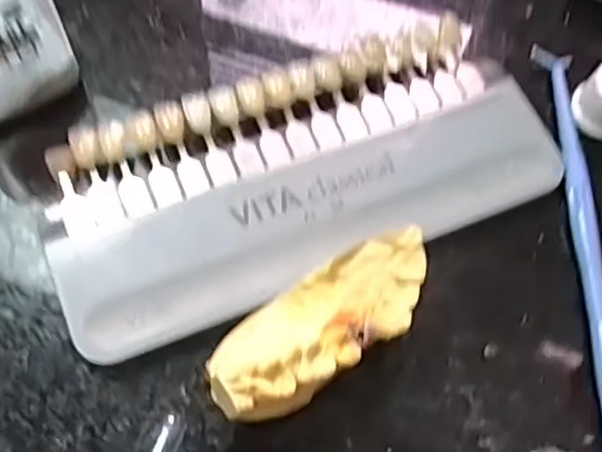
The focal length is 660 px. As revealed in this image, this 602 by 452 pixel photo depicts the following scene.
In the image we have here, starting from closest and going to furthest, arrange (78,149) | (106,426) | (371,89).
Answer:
(106,426), (78,149), (371,89)

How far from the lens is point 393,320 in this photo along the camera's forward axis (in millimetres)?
162

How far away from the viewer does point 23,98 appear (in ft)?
0.635

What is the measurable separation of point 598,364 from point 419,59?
0.348ft

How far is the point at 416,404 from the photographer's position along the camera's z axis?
0.569ft

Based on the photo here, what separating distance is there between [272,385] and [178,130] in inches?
3.33

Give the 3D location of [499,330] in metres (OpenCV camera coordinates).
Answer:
(0.055, 0.029, 0.183)

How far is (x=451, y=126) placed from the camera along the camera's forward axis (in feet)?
0.663

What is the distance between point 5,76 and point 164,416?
0.103 m

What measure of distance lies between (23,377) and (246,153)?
0.284 ft

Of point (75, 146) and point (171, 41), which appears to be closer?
point (75, 146)

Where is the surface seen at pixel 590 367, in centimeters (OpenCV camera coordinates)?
(7.9, 3.9, 17.9)

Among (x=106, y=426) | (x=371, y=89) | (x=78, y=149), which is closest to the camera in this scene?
(x=106, y=426)

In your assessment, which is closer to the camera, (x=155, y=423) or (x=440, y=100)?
(x=155, y=423)

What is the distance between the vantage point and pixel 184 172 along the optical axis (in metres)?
0.192

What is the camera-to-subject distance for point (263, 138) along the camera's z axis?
0.198m

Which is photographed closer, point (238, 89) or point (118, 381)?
point (118, 381)

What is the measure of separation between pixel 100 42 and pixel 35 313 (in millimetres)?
92

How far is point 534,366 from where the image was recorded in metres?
0.179

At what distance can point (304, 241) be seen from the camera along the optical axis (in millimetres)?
184

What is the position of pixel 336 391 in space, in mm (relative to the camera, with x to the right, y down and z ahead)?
(9, 44, 173)

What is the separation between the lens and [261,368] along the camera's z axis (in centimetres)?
14.7

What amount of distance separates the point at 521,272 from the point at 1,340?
145mm
